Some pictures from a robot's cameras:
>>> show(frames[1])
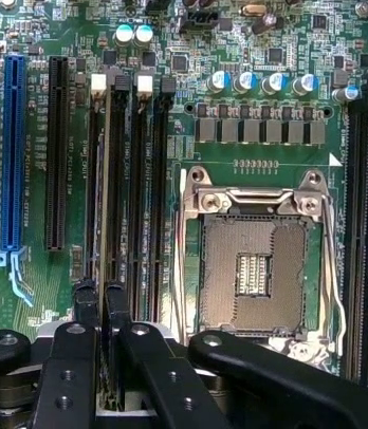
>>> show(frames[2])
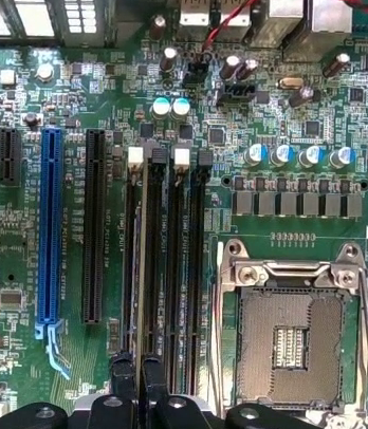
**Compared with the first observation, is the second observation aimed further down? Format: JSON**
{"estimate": "no"}

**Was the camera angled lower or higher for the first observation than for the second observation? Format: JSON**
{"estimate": "lower"}

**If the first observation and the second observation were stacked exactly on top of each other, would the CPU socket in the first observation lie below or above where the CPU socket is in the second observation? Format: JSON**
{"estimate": "above"}

